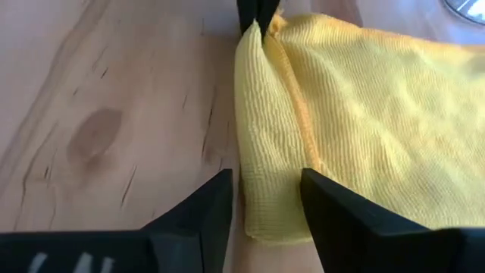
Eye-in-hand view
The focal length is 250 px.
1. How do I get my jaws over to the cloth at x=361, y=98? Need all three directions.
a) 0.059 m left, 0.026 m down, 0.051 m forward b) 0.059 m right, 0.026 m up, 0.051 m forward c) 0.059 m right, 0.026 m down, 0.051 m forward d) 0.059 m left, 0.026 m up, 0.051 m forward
b
